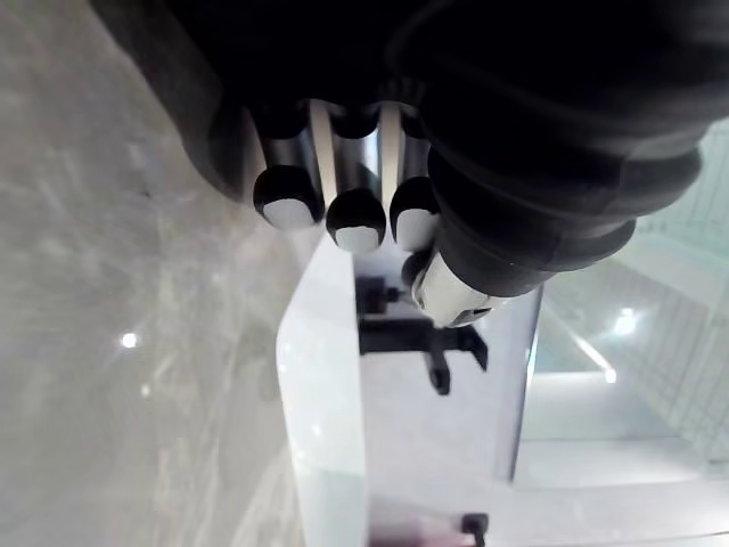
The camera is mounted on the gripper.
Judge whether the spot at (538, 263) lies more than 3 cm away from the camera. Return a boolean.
true
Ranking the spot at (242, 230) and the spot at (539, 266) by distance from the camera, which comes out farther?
the spot at (242, 230)
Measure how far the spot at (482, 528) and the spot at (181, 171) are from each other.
roughly 93.3 cm
